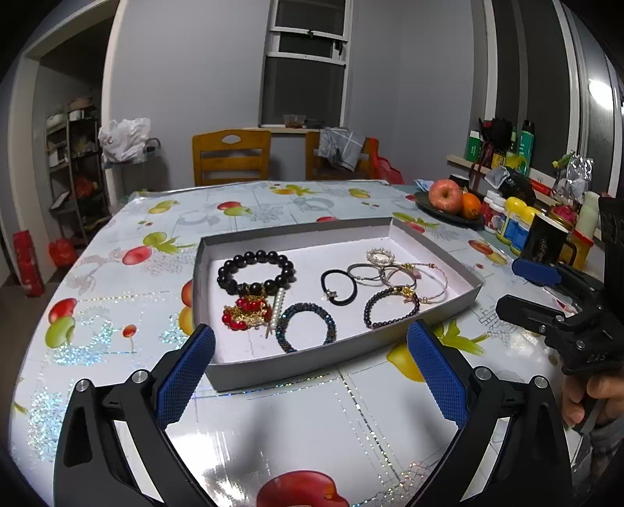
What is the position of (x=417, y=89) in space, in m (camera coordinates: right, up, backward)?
(0.635, 1.026, -1.092)

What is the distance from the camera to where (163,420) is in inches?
2.12

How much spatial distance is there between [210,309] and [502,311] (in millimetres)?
249

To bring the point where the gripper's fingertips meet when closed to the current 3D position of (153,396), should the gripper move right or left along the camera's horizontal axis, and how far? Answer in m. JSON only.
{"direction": "left", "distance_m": 0.054}

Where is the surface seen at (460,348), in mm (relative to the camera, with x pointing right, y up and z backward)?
(147, -90, -194)

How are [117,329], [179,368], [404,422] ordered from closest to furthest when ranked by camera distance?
[179,368]
[404,422]
[117,329]

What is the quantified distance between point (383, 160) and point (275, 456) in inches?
56.11

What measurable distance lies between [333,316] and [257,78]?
4.399ft

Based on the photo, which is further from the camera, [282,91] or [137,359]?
[282,91]

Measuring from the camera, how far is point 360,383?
16.7cm

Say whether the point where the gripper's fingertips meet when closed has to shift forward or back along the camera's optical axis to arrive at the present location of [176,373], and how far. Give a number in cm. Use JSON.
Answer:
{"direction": "back", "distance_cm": 6.0}

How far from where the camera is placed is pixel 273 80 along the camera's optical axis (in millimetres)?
1117

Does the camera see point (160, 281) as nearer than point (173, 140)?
Yes

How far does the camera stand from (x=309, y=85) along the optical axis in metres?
1.191

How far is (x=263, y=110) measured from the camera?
1201 millimetres

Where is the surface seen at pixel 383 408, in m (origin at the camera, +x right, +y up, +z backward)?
(0.053, -0.111, -0.146)

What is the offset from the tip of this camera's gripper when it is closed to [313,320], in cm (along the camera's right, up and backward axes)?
(0.1, -2.4, -9.0)

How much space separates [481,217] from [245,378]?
628 millimetres

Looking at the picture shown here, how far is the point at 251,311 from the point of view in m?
0.212

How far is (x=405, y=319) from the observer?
179mm

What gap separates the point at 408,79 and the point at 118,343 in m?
1.752

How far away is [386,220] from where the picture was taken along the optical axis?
0.371 m

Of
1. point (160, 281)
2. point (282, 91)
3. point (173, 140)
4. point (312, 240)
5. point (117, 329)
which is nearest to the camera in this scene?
point (117, 329)

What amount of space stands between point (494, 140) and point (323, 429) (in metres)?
1.208

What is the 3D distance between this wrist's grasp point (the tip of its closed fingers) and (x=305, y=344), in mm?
76

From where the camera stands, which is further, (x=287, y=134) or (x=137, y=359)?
(x=287, y=134)

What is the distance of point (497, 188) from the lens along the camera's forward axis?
1.642 feet
